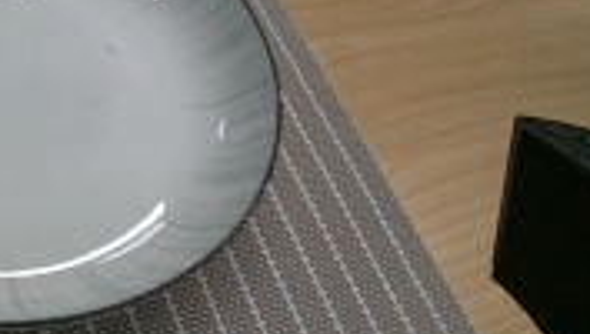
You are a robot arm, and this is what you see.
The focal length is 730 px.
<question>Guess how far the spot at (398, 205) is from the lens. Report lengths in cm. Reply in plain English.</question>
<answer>From the lens, the spot at (398, 205) is about 27.6 centimetres away.</answer>
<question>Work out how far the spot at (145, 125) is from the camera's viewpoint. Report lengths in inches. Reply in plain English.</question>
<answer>In this image, the depth of the spot at (145, 125) is roughly 9.3 inches.</answer>
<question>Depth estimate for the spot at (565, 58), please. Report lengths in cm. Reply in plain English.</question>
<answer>Relative to the camera, the spot at (565, 58) sits at a depth of 38.9 centimetres.</answer>
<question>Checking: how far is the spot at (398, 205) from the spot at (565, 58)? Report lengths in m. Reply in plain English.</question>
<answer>The estimated distance from the spot at (565, 58) to the spot at (398, 205) is 0.164 metres.</answer>
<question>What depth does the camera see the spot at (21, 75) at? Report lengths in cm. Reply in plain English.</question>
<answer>The spot at (21, 75) sits 22.7 centimetres from the camera.</answer>
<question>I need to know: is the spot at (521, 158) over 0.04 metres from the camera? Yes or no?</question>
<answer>Yes.</answer>
